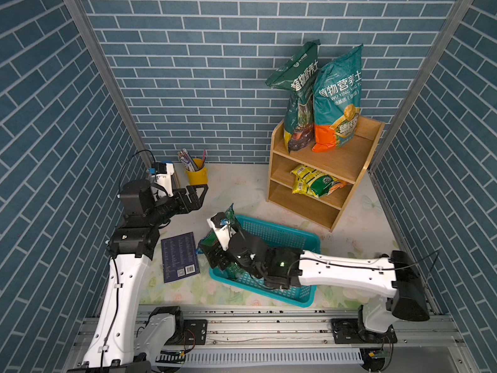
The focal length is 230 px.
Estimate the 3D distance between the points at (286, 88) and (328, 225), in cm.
59.5
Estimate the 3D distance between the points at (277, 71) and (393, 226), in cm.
85.8
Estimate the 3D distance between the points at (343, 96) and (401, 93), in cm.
42.3
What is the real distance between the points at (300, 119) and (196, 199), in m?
0.40
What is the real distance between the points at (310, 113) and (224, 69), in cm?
38.6
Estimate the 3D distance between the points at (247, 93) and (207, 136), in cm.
29.2
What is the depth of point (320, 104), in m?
0.73
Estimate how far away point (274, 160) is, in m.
0.88
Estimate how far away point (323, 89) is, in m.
0.72
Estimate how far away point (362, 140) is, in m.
0.88
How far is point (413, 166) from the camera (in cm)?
96.1
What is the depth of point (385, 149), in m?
1.16
